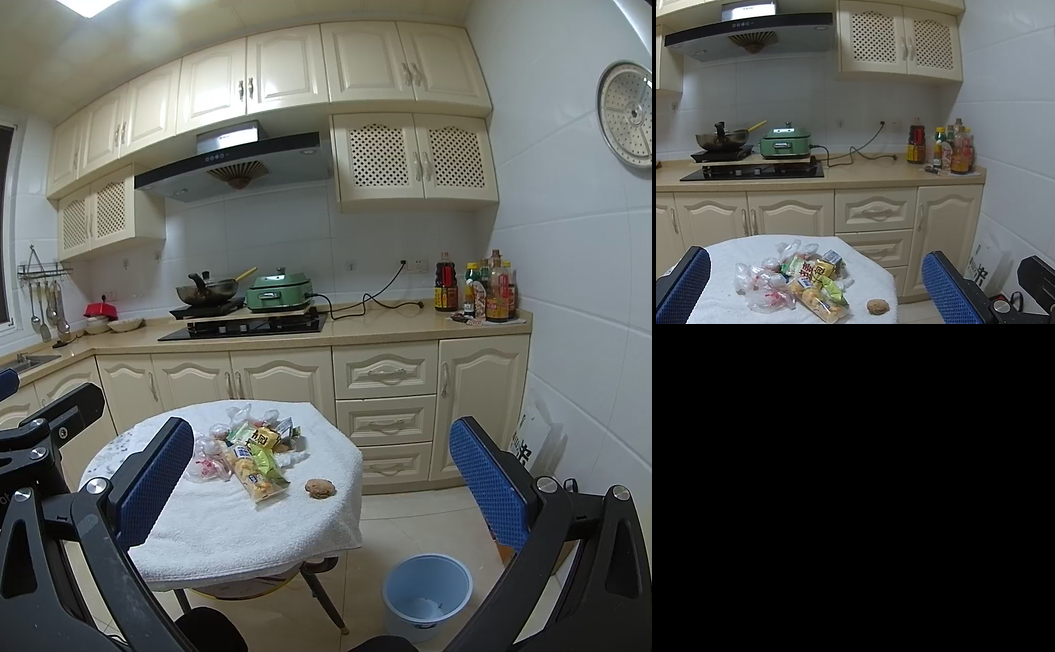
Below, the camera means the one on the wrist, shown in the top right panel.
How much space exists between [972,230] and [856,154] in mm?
871

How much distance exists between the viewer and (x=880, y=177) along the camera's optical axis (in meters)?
1.187

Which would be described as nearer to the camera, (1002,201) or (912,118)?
(1002,201)

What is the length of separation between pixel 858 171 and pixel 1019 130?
807 millimetres

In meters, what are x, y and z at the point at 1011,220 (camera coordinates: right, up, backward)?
(0.736, -0.260, -1.002)

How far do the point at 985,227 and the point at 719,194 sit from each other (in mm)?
1340

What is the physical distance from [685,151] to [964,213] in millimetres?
1790

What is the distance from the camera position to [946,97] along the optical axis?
1.635 m

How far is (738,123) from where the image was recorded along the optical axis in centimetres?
150.1

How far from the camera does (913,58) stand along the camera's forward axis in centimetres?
134.2

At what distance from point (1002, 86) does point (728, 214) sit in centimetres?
143.2

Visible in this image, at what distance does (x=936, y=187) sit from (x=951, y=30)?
3.145 ft

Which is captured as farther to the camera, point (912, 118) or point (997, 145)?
point (912, 118)

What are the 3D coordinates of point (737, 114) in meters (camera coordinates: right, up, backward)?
(-0.748, 0.309, -1.489)

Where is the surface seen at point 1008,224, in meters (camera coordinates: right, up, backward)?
(0.732, -0.284, -1.021)

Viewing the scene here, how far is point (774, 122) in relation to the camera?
1.547 m

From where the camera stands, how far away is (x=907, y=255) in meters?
1.274

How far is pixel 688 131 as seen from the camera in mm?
1440

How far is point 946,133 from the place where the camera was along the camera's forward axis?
4.837 feet

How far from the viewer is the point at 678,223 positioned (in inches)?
39.60
